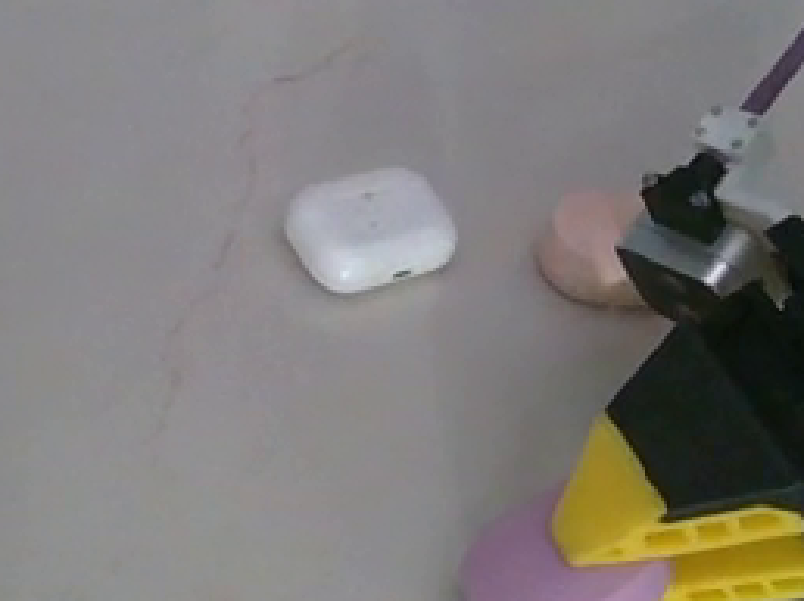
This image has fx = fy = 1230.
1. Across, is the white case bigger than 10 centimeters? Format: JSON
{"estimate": false}
